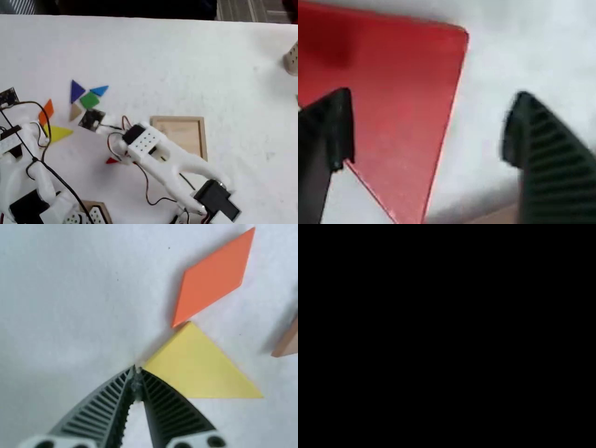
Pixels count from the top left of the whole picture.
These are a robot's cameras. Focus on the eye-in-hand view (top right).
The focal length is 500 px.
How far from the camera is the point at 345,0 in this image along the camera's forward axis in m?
0.145

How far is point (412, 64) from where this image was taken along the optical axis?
0.153 meters

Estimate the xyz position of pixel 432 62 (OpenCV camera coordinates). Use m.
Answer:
(-0.004, -0.015, 0.154)

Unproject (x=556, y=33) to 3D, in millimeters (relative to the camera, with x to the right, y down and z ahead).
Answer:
(35, -25, 161)

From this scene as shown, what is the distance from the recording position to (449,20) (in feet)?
0.504

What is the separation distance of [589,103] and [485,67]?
37 millimetres

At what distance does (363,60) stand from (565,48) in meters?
0.064

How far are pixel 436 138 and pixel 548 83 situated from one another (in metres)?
0.041

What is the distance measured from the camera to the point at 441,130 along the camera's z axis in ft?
0.539

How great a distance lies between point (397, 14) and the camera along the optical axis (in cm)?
15.0

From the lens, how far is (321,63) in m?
0.148

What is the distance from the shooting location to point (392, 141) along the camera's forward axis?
163mm

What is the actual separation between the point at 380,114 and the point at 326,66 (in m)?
0.023

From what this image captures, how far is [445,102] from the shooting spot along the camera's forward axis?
0.526 ft
